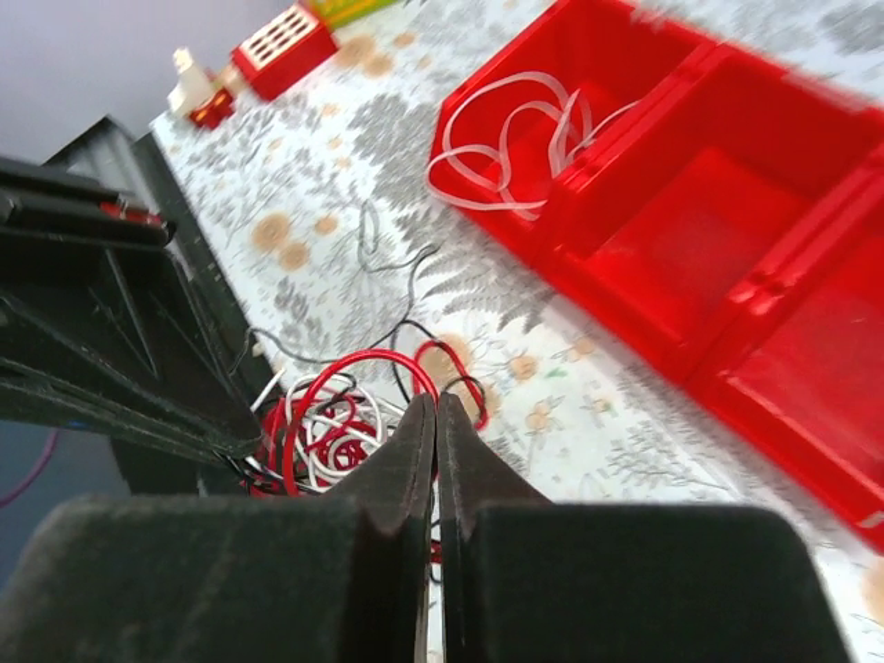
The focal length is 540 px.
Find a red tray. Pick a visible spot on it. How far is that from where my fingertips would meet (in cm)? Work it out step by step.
Where the fingertips would meet: pixel (437, 407), depth ≈ 14.9 cm
Red tray: pixel (707, 228), depth ≈ 37.1 cm
Ahead = object depth - fingertip depth = 37.1 - 14.9 = 22.2 cm
Right of the fingertips ≈ 18.4 cm
Down from the fingertips ≈ -9.4 cm
Straight-line distance = sqrt(ahead^2 + right^2 + down^2) = sqrt(22.2^2 + 18.4^2 + (-9.4)^2) = 30.3 cm
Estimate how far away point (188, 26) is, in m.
0.614
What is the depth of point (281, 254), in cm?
47.6
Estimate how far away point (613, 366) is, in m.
0.355
